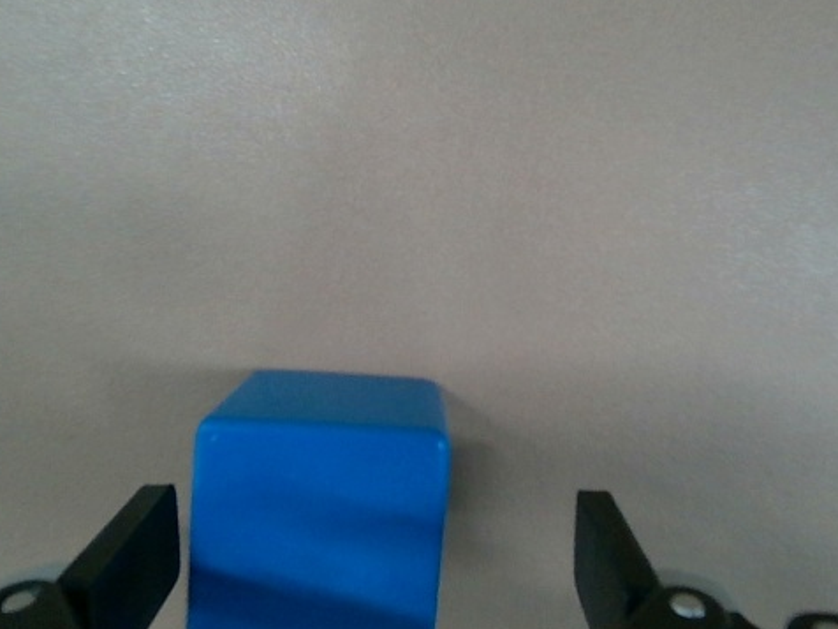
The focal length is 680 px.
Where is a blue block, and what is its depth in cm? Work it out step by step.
Pixel: (321, 469)
Edges: (193, 511), (443, 525)
Apparent span = sqrt((443 - 193)^2 + (525 - 511)^2) = 250 px
Physical span ≈ 4.9 cm
Depth = focal length * physical span / apparent span = 680 * 4.9 / 250 = 13.3 cm
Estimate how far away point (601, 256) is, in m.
0.177
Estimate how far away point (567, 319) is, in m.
0.178
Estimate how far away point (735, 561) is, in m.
0.181
